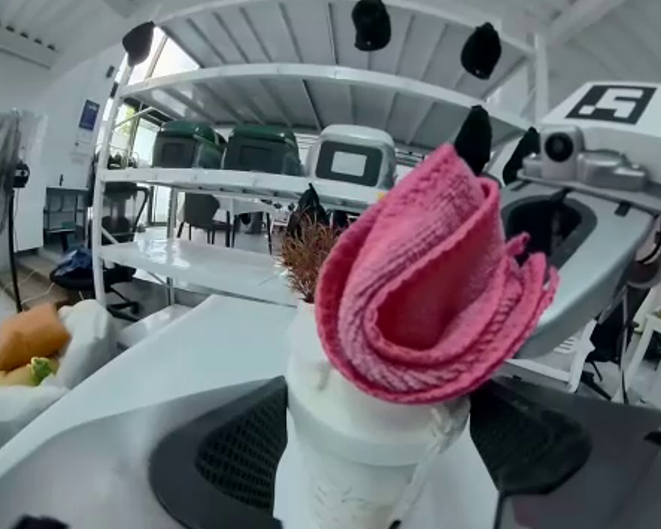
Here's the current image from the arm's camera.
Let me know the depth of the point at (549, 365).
26.1 in
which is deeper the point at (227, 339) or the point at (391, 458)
The point at (227, 339)
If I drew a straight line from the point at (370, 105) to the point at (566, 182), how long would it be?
40.5 in
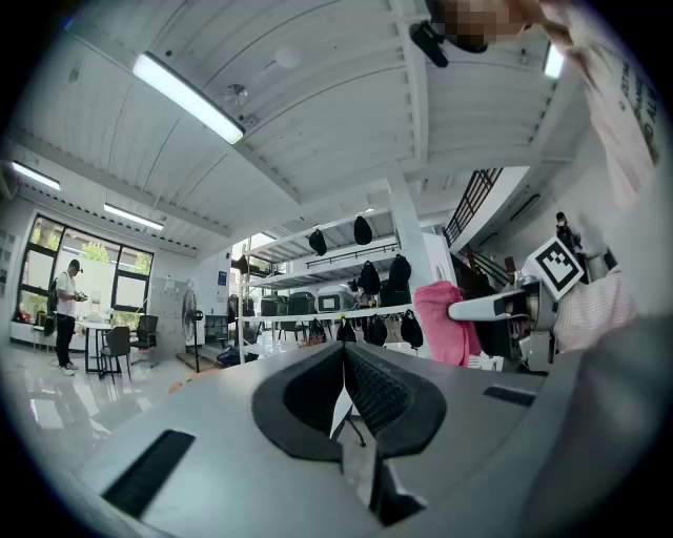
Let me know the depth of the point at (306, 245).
77.0 in
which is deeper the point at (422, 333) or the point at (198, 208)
The point at (198, 208)
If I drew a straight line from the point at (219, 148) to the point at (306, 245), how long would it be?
65.3 in
